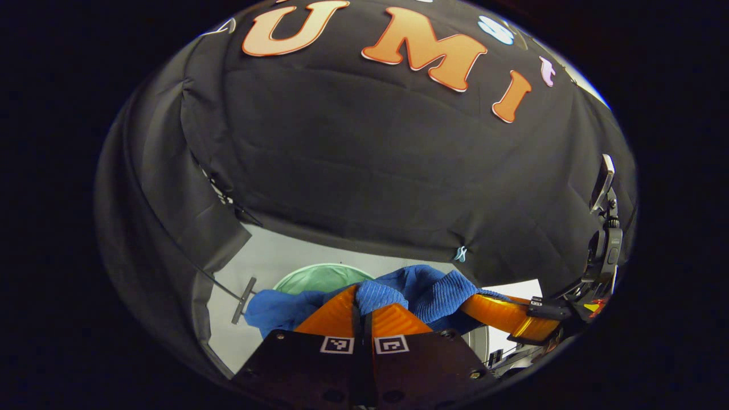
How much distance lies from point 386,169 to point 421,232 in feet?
1.572

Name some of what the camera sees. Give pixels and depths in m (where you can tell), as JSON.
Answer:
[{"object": "green hamper", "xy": [319, 278], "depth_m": 0.544}, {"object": "blue garment", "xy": [424, 290]}]

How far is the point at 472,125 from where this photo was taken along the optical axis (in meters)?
0.508

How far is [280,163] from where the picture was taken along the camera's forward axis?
25.24 inches

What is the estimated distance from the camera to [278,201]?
0.800m

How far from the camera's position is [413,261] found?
3.648 ft

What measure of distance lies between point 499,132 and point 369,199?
650 mm

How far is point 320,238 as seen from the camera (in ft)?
3.288

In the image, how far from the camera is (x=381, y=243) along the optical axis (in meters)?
1.041

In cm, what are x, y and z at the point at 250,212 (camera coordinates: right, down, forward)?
(-62.9, 3.9, 87.0)

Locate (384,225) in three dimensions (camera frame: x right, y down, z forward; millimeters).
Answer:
(103, 108, 912)

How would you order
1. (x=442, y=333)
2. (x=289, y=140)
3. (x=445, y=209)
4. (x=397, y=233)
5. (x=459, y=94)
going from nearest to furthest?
(x=442, y=333) → (x=459, y=94) → (x=289, y=140) → (x=445, y=209) → (x=397, y=233)

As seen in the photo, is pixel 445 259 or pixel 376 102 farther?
pixel 445 259

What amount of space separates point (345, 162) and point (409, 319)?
2.047 feet

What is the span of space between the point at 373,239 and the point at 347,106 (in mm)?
783

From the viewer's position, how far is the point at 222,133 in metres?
0.528

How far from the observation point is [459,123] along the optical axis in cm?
50.6

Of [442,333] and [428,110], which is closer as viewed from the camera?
[442,333]
